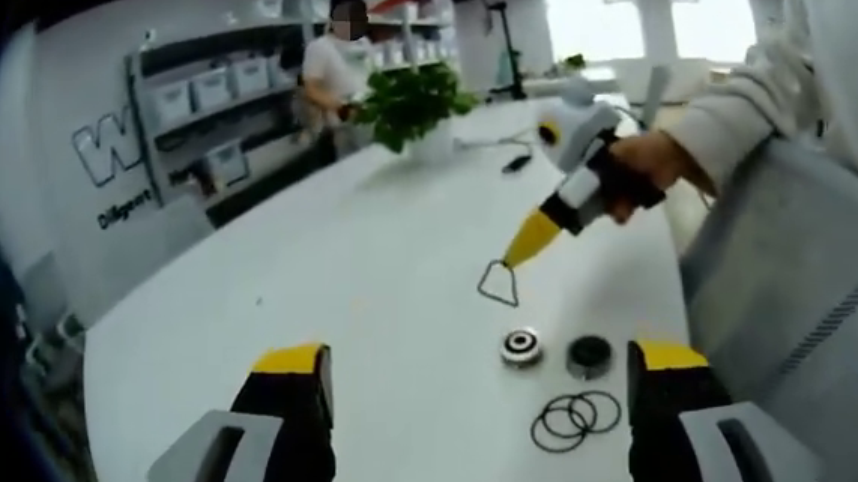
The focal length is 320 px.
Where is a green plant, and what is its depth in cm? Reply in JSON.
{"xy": [407, 101], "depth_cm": 81.6}
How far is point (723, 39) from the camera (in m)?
3.42
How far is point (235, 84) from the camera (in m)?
1.62
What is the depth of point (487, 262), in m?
0.44
